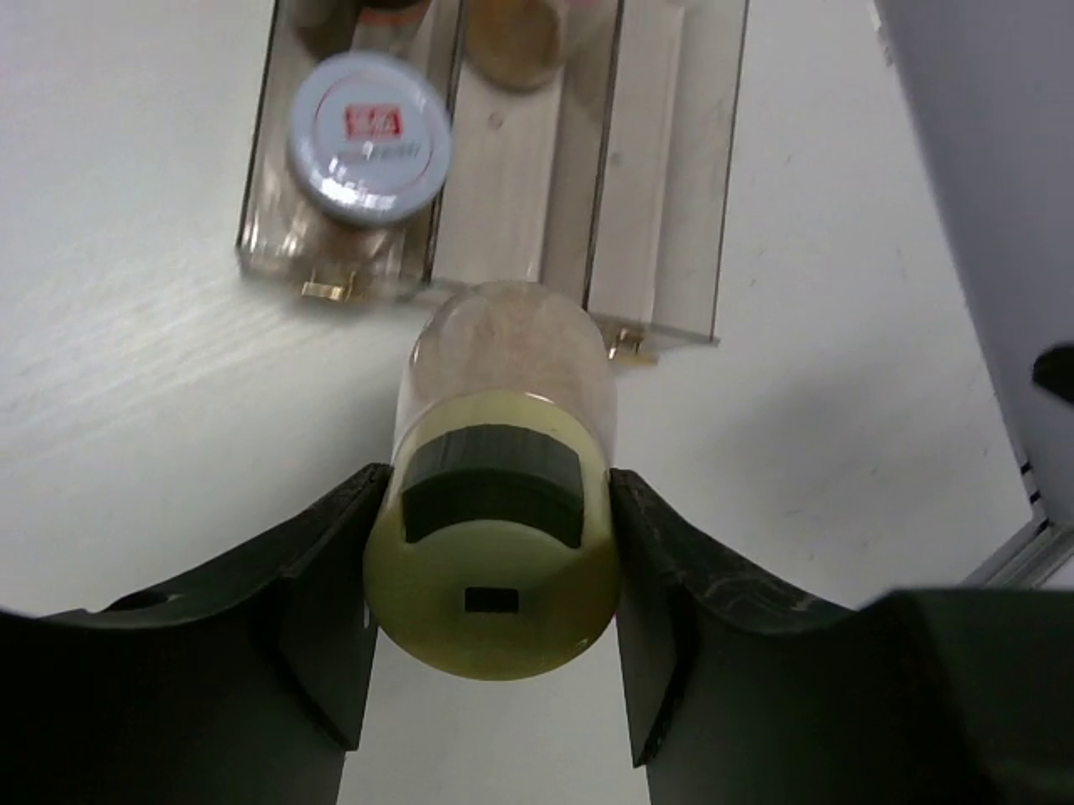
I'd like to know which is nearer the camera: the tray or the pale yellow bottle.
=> the pale yellow bottle
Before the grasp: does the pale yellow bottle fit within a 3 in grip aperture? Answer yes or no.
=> yes
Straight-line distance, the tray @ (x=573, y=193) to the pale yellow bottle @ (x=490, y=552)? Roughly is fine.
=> 12 in
